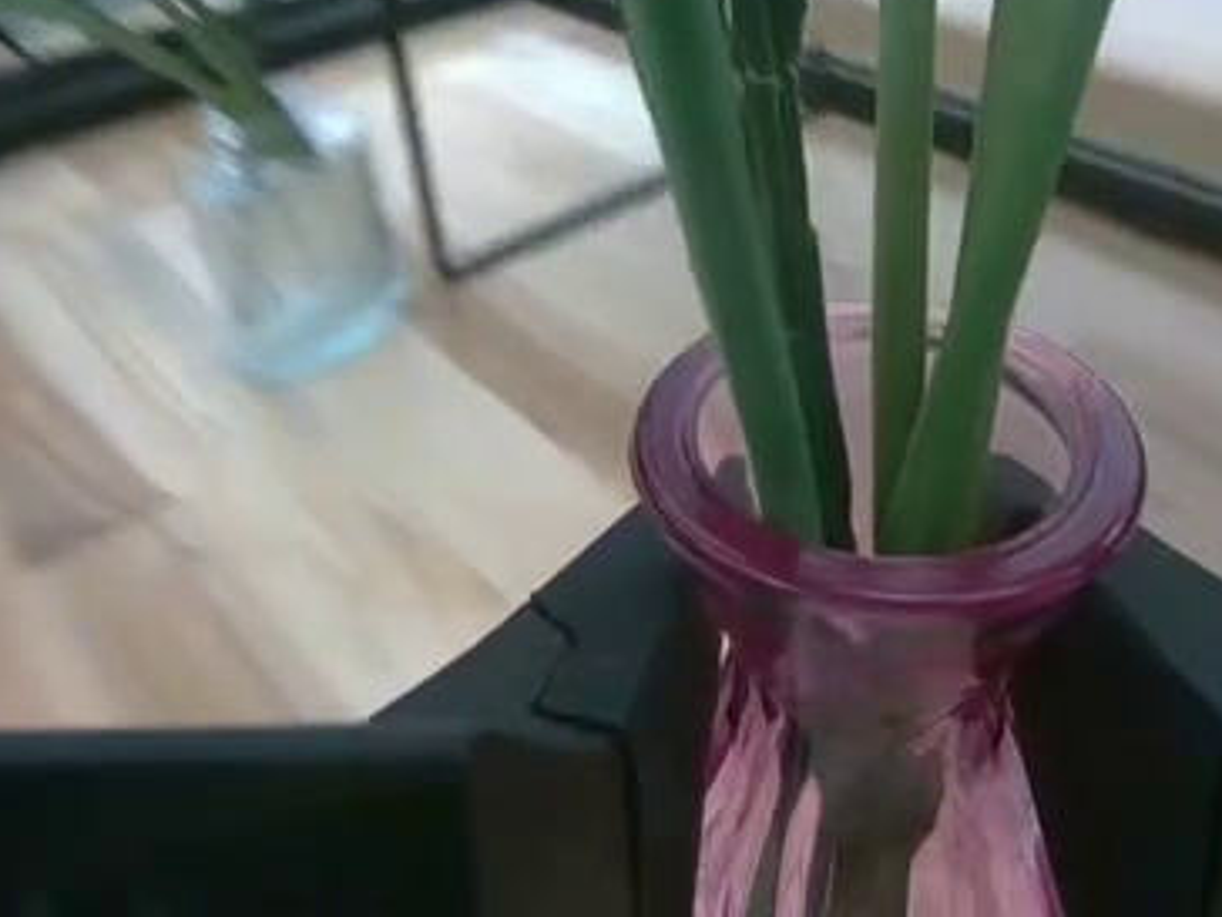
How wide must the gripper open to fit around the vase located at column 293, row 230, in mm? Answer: 56
